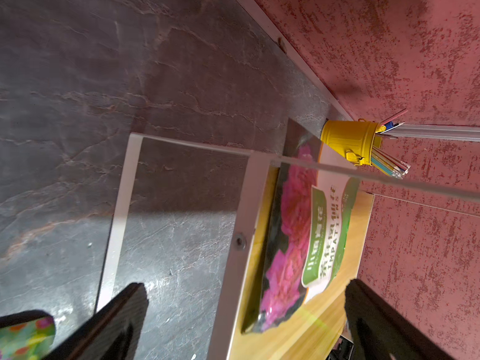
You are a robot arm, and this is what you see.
Can you tell me the distance from the gripper's fingers to the seed bag near (300, 227)? (in cm)
4.2
